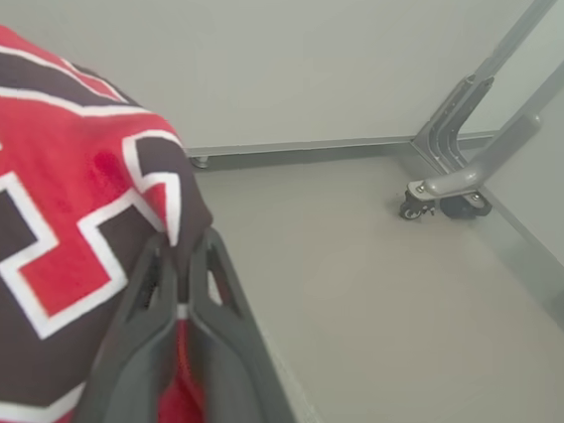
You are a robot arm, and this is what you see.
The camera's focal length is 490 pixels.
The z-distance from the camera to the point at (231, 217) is 80.6 centimetres.
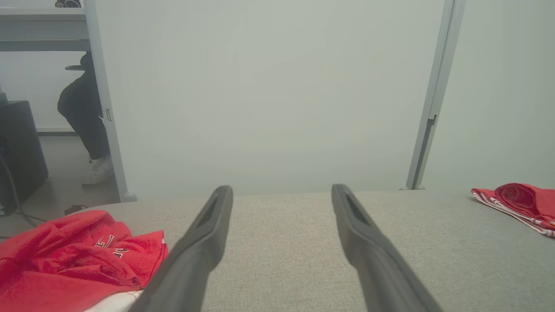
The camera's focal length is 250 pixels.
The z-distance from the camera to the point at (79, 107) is 135.9 centimetres.
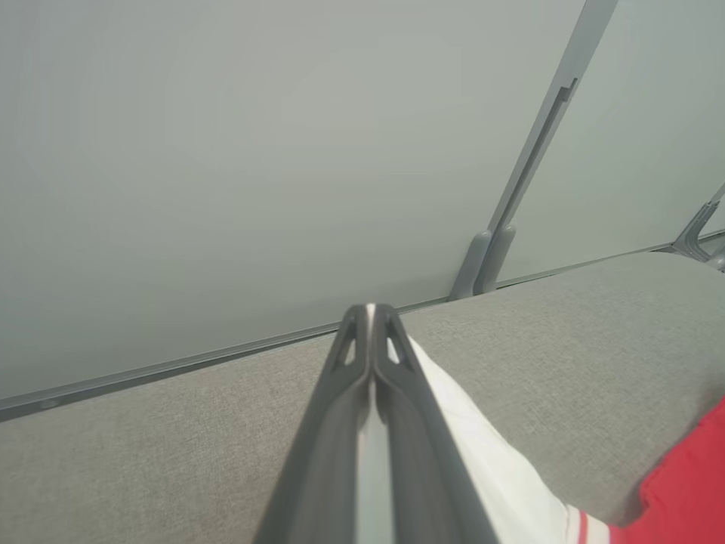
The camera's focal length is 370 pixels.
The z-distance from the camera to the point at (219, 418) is 20.2 centimetres.
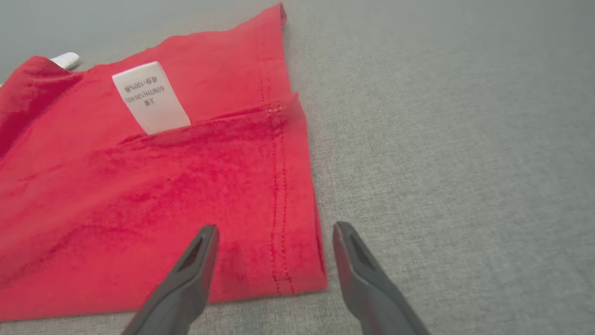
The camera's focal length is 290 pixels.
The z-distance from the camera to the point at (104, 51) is 31.9 centimetres.
